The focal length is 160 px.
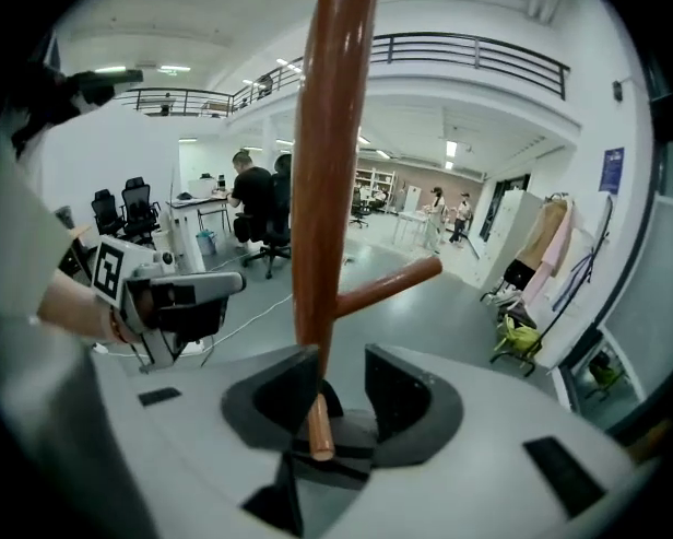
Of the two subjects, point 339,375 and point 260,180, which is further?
point 260,180

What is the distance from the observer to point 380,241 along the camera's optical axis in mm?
3971

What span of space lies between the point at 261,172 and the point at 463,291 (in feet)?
10.285

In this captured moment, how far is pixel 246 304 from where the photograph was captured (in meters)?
1.448

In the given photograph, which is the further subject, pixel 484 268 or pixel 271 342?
pixel 484 268

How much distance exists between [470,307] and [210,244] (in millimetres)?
3883

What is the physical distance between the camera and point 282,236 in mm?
1626

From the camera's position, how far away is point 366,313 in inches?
62.50

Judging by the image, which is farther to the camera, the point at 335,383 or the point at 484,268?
the point at 484,268

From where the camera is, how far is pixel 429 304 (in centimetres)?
180.0

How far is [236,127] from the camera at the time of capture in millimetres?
3683

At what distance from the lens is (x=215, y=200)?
153.4cm

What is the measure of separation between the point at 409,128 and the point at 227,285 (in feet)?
16.002

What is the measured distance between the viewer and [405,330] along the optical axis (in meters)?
1.426

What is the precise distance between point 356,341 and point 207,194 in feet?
7.653

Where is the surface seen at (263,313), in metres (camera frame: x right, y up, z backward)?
(-0.655, -0.397, -1.399)

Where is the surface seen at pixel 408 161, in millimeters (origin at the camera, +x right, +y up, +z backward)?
(2847, 4305, -5509)
